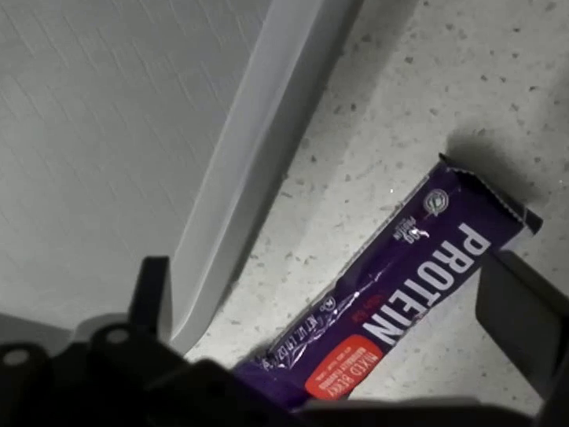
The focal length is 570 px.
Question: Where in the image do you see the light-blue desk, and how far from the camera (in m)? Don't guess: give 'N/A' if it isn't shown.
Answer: N/A

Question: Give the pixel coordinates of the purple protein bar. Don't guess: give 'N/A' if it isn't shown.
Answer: (376, 292)

